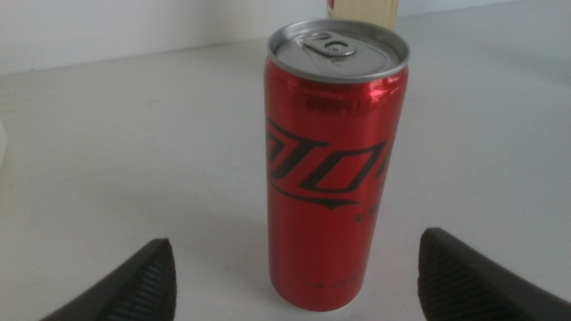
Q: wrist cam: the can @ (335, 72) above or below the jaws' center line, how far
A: 49 millimetres up.
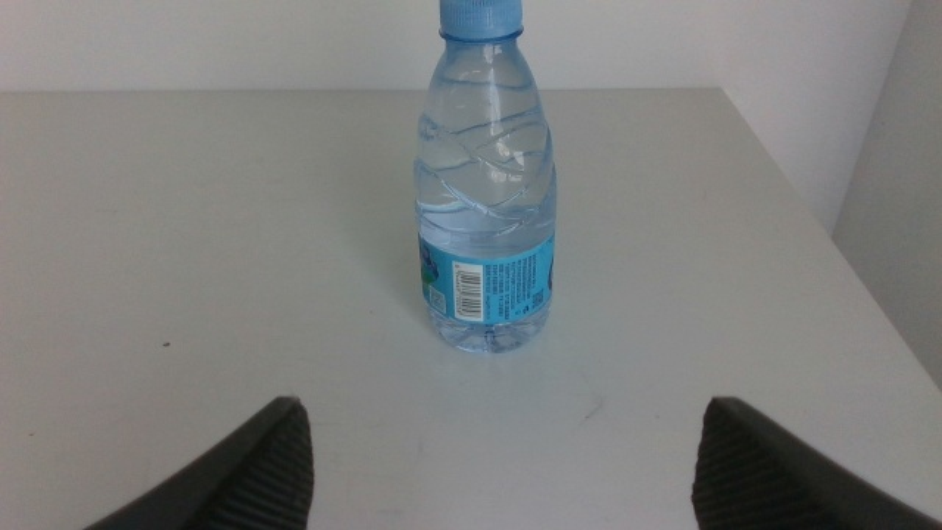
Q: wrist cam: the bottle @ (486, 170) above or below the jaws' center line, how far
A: 16 millimetres up.
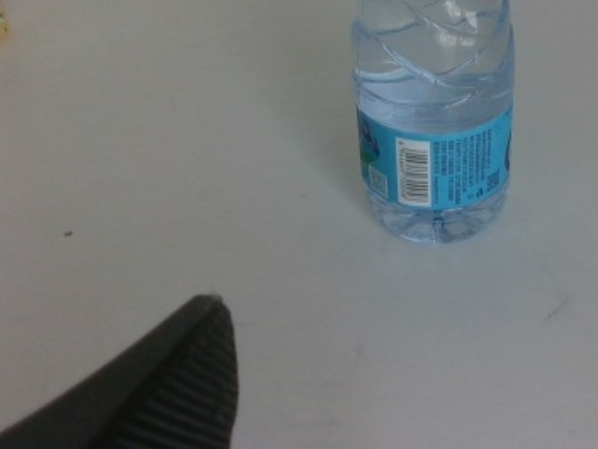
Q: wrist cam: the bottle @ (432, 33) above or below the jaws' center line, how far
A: 16 millimetres up.
